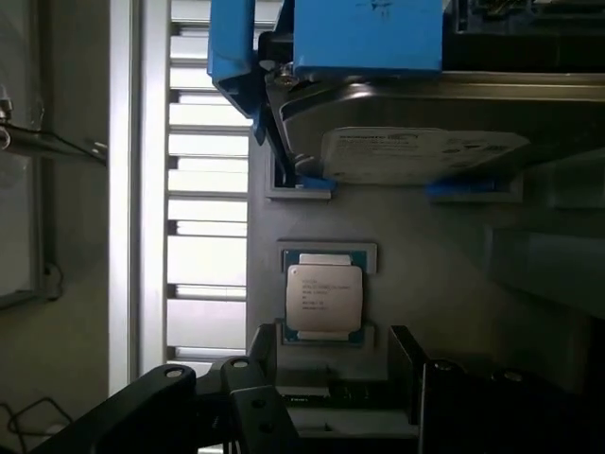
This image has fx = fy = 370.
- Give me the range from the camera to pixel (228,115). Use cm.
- 22.6 centimeters
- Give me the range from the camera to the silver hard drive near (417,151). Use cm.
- 12.5 centimeters
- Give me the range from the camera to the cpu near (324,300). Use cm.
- 20.8 centimeters
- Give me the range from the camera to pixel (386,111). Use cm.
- 8.2 centimeters
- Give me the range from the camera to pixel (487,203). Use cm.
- 21.6 centimeters
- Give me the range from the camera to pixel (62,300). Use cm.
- 107.0 centimeters
